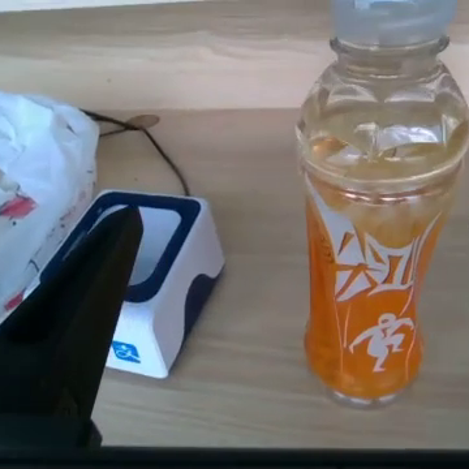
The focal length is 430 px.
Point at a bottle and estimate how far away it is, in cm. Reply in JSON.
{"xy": [382, 125], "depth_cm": 13.9}
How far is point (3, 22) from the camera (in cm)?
57.1
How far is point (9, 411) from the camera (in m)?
0.065
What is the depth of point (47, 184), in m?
0.443
